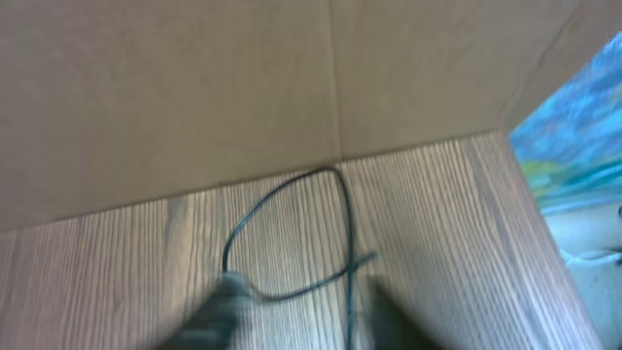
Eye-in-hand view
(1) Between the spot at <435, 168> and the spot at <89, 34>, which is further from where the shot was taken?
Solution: the spot at <435, 168>
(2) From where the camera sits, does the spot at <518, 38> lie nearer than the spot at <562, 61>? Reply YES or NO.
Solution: YES
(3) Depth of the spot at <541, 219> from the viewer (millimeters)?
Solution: 332 millimetres
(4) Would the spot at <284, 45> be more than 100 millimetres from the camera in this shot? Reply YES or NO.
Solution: YES
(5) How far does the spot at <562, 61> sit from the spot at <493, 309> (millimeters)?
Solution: 234 millimetres
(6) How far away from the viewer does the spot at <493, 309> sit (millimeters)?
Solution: 307 millimetres
